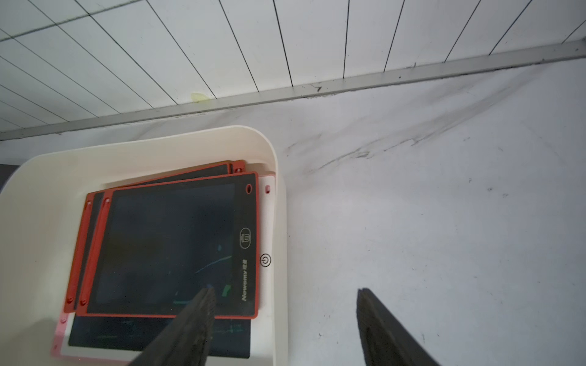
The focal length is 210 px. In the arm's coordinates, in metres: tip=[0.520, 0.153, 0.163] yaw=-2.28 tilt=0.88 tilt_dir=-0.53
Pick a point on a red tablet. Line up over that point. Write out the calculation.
Red tablet: pixel (175, 242)
Spot straight below the gripper: (312, 286)
Error right in the picture ~ -0.160 m
Error up in the picture ~ 0.043 m
Picture right, in the arm's axes = (cos(yaw), sin(yaw)) = (cos(-2.28), sin(-2.28)) = (-0.651, -0.759)
Picture up, in the arm's axes = (-sin(yaw), cos(yaw)) = (0.759, -0.651)
Move = error right * picture right + error up * picture up = -0.160 * (-0.651, -0.759) + 0.043 * (0.759, -0.651) = (0.137, 0.093) m
Goal = tip + move = (0.520, 0.153) + (0.137, 0.093) = (0.657, 0.246) m
Length of the move = sqrt(0.137**2 + 0.093**2) = 0.166 m
Lined up before the move (within 0.02 m)? 0.166 >= 0.02, so no
